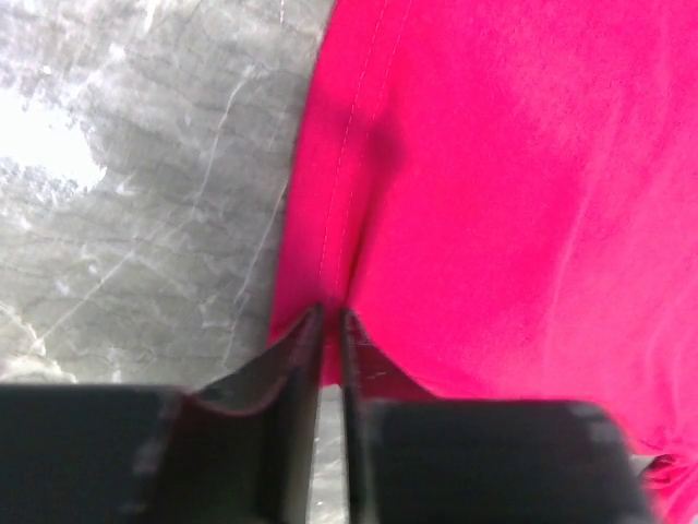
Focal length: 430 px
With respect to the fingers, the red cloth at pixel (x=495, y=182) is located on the right.
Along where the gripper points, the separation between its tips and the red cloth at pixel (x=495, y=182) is 43 millimeters.
